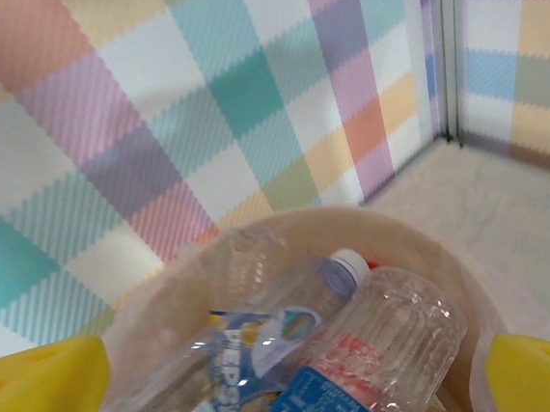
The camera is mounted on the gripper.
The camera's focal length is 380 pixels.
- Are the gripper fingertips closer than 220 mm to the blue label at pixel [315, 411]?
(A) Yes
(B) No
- A
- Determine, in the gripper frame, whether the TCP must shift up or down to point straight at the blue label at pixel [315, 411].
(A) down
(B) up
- A
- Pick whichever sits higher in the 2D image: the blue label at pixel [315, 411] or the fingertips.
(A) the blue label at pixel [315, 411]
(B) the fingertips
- B
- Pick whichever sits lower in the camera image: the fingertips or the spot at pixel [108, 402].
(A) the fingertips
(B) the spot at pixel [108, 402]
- B
